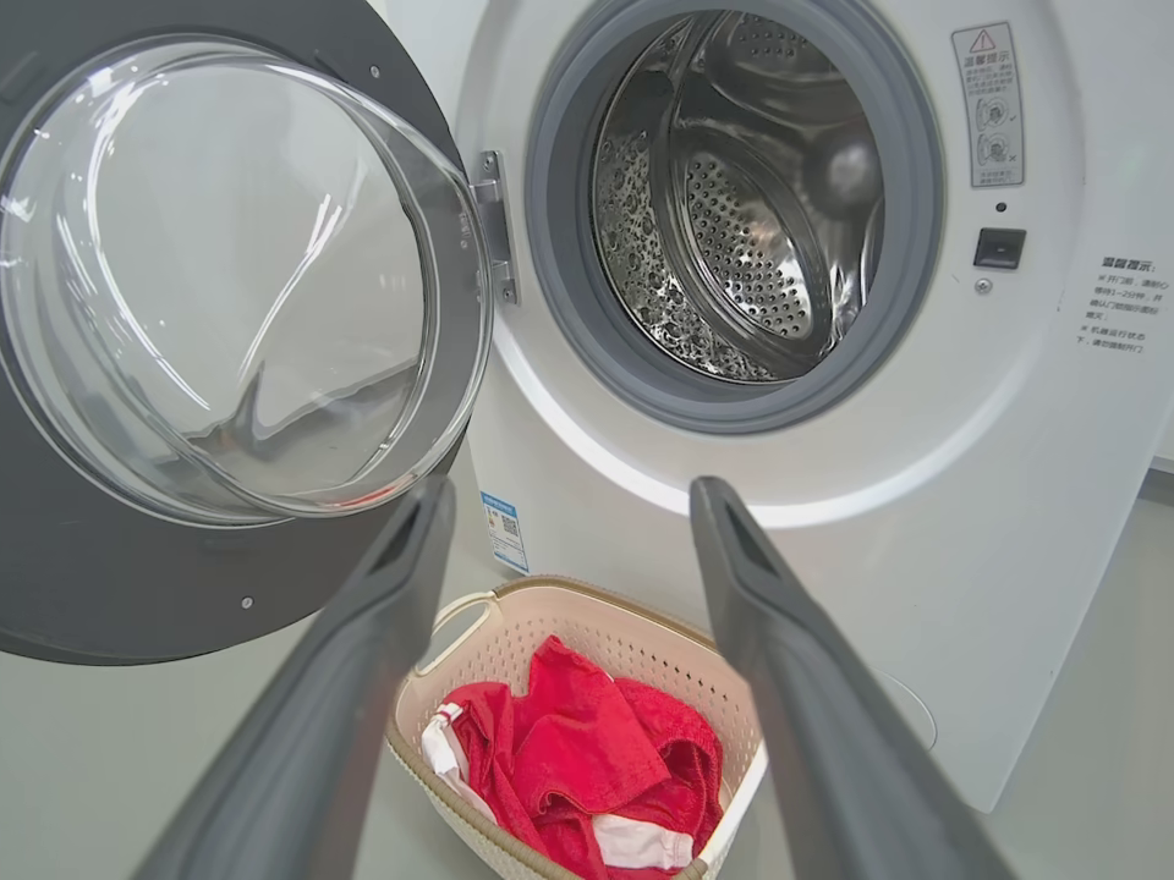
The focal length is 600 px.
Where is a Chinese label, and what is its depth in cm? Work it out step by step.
Pixel: (1128, 303)
Edges: (1109, 351), (1143, 260)
Size in the image = √((1143 - 1109)² + (351 - 260)²) = 97 px
Physical size ≈ 4.5 cm
Depth = focal length × physical size / size in the image = 600 × 4.5 / 97 = 27.8 cm
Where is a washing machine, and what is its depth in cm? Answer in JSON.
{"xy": [910, 252], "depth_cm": 35.2}
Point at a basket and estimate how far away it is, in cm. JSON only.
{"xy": [649, 649], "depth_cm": 56.1}
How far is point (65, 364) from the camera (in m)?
0.291
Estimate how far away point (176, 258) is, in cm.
31.4
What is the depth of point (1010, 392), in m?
0.340
